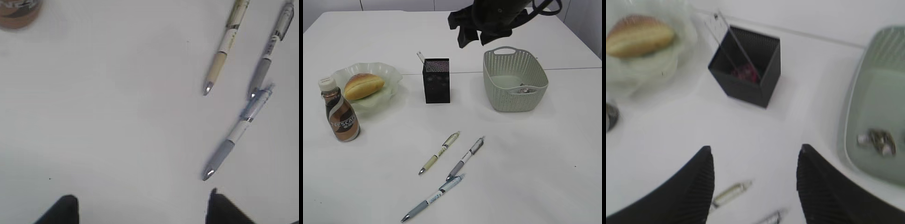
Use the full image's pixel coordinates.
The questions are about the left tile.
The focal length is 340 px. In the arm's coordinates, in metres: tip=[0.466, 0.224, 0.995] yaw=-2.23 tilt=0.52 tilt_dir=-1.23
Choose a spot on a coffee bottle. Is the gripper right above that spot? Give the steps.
Coffee bottle: pixel (10, 2)
Going straight down, the gripper lands at: (70, 174)
Error right in the image ≈ -0.058 m
Error up in the image ≈ 0.144 m
Image right, in the arm's axes = (cos(yaw), sin(yaw)) = (cos(-2.23), sin(-2.23)) = (-0.612, -0.790)
Image up, in the arm's axes = (-sin(yaw), cos(yaw)) = (0.790, -0.612)
Move = error right × image right + error up × image up = -0.058 × (-0.612, -0.790) + 0.144 × (0.790, -0.612) = (0.149, -0.042) m
New position = tip + move = (0.466, 0.224) + (0.149, -0.042) = (0.615, 0.182) m
Distance to move = √(0.149² + (-0.042)²) = 0.155 m
Lined up (within 0.02 m)? 0.155 ≥ 0.02, so no
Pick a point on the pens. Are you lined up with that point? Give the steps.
Pens: pixel (238, 132)
Going straight down, the gripper lands at: (70, 174)
Error right in the image ≈ 0.196 m
Error up in the image ≈ 0.049 m
Image right, in the arm's axes = (cos(yaw), sin(yaw)) = (cos(-2.23), sin(-2.23)) = (-0.612, -0.790)
Image up, in the arm's axes = (-sin(yaw), cos(yaw)) = (0.790, -0.612)
Move = error right × image right + error up × image up = 0.196 × (-0.612, -0.790) + 0.049 × (0.790, -0.612) = (-0.081, -0.185) m
New position = tip + move = (0.466, 0.224) + (-0.081, -0.185) = (0.385, 0.039) m
Distance to move = √((-0.081)² + (-0.185)²) = 0.202 m
Lined up (within 0.02 m)? 0.202 ≥ 0.02, so no
